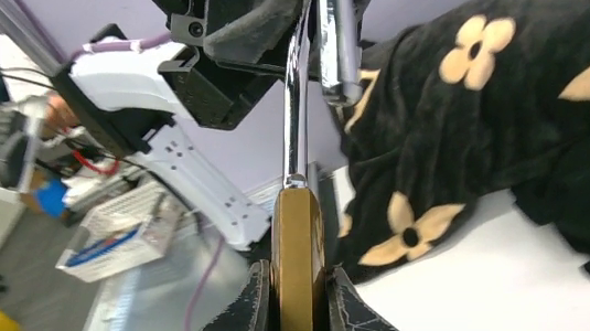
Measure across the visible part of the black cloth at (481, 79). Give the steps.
True span ≈ 26.7 cm
Edge pixels: (447, 13), (534, 178)
Span in pixels = √((534 − 447)² + (178 − 13)²) = 187 px
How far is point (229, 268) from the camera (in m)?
0.842
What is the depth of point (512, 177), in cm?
59.9
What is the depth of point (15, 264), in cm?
370.5
